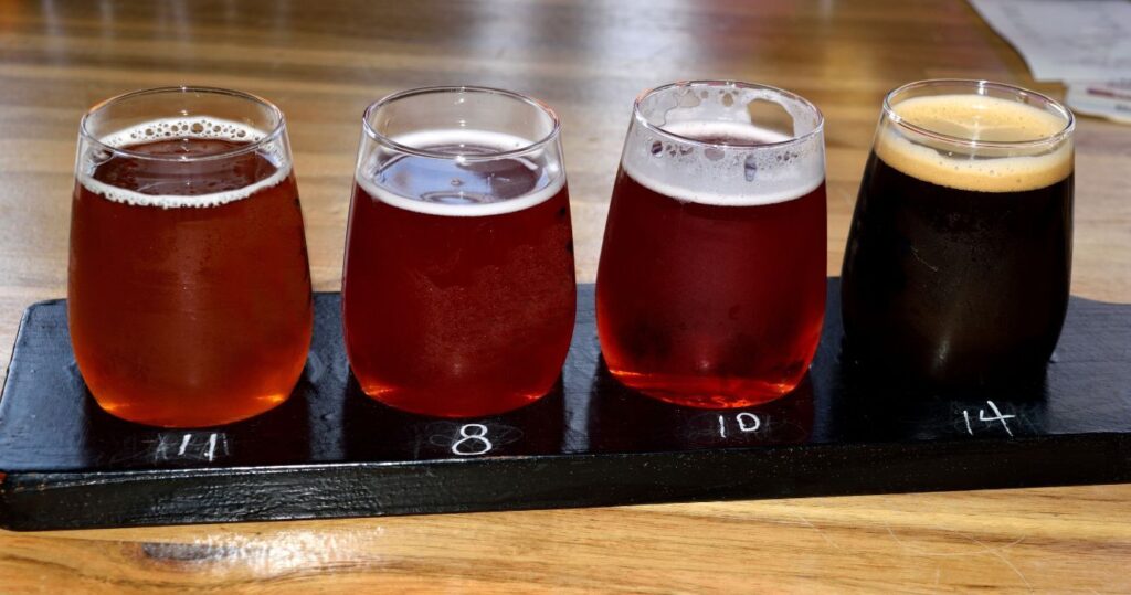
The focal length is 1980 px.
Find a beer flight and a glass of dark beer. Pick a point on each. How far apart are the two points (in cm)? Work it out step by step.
Beer flight: at (509, 250), depth ≈ 54.8 cm
Glass of dark beer: at (186, 257), depth ≈ 53.4 cm
Offset across the image ≈ 8.7 cm
Depth offset = 54.8 − 53.4 = 1.4 cm
Straight-line distance = √(offset across the image² + depth offset²) = √(8.7² + 1.4²) = 8.8 cm
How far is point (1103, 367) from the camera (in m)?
0.628
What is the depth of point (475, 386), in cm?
56.5
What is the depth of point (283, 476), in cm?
54.7
